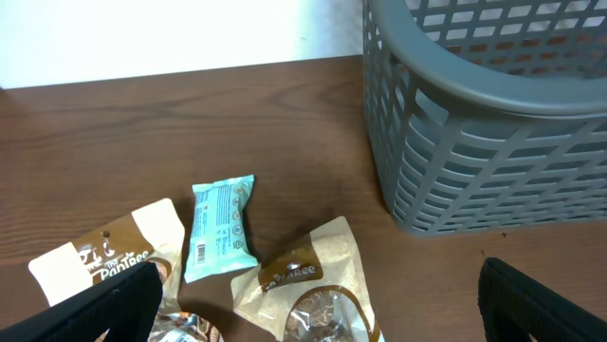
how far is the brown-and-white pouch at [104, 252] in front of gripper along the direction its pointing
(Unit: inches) The approach-axis offset between the TCP and the brown-and-white pouch at [104, 252] is 7.8 in.
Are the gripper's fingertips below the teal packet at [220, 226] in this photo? Yes.
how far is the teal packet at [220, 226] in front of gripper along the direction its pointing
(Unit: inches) The approach-axis offset between the TCP and the teal packet at [220, 226] is 9.1 in.
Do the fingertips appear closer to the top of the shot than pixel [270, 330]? Yes.
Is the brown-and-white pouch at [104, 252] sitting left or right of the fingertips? The side of the gripper that the brown-and-white pouch at [104, 252] is on is the left.
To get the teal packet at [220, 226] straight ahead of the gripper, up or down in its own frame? In the end effector's frame, the vertical direction toward the teal packet at [220, 226] is down.
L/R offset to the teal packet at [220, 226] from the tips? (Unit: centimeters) The TCP must translate sideways to align with the teal packet at [220, 226], by 10.2 cm to the left.
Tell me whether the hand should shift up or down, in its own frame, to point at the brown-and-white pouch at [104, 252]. In gripper coordinates, the vertical direction toward the brown-and-white pouch at [104, 252] is down.
